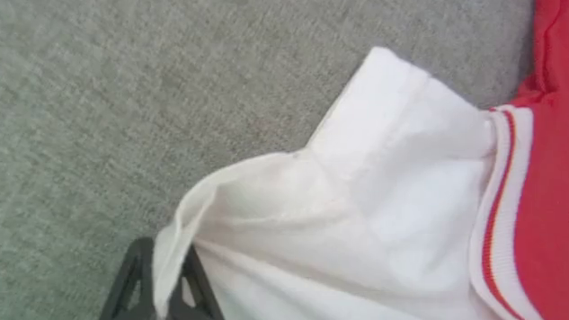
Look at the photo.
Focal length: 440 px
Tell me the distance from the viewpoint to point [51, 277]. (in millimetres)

The depth is 90 mm.

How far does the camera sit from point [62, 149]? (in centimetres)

Estimated at 9 cm.

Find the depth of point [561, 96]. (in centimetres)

Around 18 cm.

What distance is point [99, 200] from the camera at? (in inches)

Looks like 4 in.

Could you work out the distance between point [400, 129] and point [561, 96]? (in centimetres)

Looks like 8 cm.

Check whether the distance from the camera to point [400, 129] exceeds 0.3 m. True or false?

False

